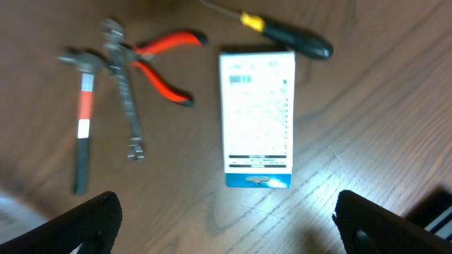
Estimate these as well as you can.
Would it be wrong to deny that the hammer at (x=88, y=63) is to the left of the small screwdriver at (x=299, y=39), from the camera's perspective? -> yes
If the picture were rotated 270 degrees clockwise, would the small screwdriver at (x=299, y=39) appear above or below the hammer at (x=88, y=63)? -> above
